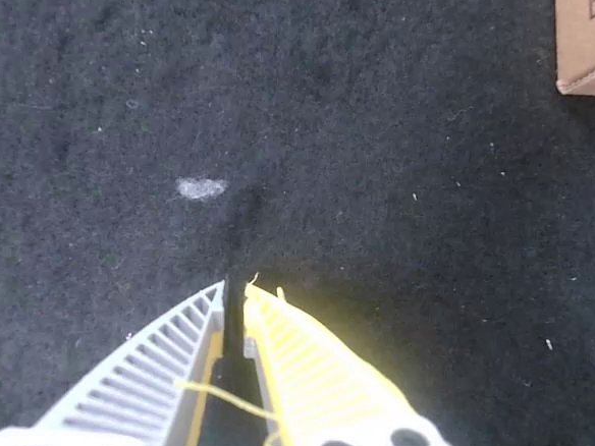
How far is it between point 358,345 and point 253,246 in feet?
0.142

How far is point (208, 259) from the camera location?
0.454 ft

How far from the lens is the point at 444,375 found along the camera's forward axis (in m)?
0.141

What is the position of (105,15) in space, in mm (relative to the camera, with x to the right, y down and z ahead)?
(-60, -65, 143)

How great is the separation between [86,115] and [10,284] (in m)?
0.055

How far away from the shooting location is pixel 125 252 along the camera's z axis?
0.451 feet

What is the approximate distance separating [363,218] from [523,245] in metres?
0.049

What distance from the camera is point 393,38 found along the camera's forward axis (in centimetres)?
14.8

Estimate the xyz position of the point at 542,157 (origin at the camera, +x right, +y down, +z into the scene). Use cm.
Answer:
(7.6, -2.0, 14.8)

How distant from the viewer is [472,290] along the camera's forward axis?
14.3cm

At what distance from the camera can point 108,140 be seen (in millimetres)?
140

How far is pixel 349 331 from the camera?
0.140 m

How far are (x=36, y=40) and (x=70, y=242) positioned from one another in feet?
0.211

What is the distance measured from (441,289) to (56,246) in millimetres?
116

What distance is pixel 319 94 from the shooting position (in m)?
0.145

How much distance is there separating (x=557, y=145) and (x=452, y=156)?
0.033m

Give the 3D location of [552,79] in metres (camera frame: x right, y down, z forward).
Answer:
(0.080, -0.045, 0.150)

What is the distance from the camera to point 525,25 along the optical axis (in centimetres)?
15.1
